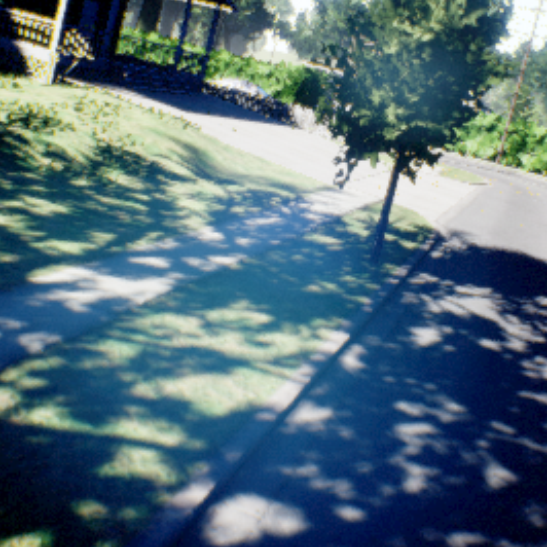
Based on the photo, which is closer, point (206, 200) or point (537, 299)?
point (537, 299)

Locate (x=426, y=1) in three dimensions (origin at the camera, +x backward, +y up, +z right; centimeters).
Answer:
(-978, 437, 246)

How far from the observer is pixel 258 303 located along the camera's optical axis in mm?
8544

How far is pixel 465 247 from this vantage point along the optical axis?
15.2 metres

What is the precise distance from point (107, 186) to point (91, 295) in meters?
5.24

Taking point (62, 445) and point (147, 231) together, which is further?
point (147, 231)

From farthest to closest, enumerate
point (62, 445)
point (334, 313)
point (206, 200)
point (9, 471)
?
point (206, 200) → point (334, 313) → point (62, 445) → point (9, 471)

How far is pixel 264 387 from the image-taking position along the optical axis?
654 centimetres

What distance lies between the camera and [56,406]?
5574mm

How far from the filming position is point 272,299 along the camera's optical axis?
8.80 meters

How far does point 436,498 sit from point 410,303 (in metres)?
4.90

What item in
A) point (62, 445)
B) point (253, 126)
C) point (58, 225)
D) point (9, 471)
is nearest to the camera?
point (9, 471)

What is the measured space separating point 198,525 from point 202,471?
403 millimetres

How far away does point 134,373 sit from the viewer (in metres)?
6.29

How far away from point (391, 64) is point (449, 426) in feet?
17.5

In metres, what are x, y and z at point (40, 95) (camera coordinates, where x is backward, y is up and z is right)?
(-16.85, 4.59, -5.88)

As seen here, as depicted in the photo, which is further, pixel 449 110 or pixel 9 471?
pixel 449 110

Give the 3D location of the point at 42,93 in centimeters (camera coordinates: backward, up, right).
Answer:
(-1724, 475, -597)

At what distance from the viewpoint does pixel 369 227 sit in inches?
564

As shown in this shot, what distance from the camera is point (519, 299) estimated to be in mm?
11905

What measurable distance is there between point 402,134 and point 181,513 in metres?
7.15

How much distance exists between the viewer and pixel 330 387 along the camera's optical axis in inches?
279

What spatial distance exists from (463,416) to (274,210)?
7.49 meters
